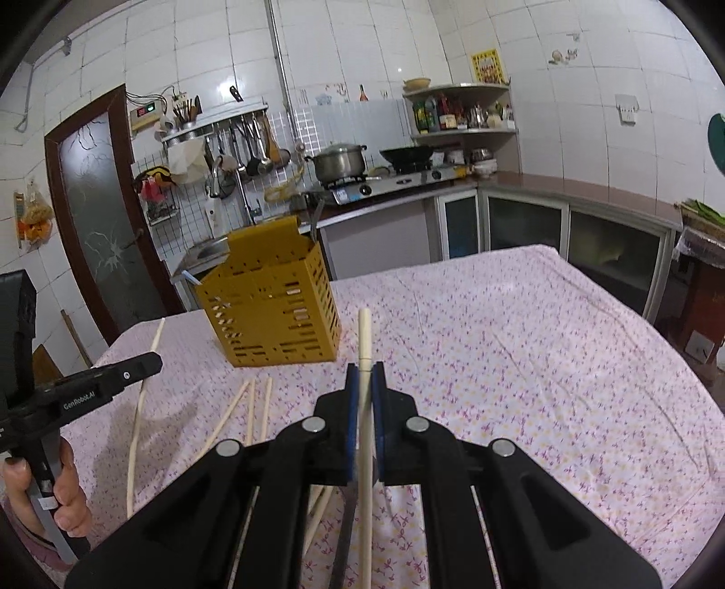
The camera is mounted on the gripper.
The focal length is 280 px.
delta depth the spot at pixel [556, 164] vs the spot at pixel [316, 289]? Roughly is fine. Answer: Roughly 99 centimetres.
Checking: how far is the holder seen at [273, 313] from my camera right now? Roughly is fine. Answer: Roughly 30 centimetres.
Where along the depth axis is the spot at pixel [260, 294], counting from the camera? Roughly is fine. Answer: Roughly 29 centimetres.
I need the actual distance from the spot at pixel [556, 164] to the spot at pixel [279, 414], not the on-screen one. Roughly is fine. Answer: Roughly 192 centimetres.
Based on this photo, what's the distance between the holder seen at [273, 313] and the spot at pixel [316, 289]? Roughly is fine. Answer: Roughly 6 centimetres.
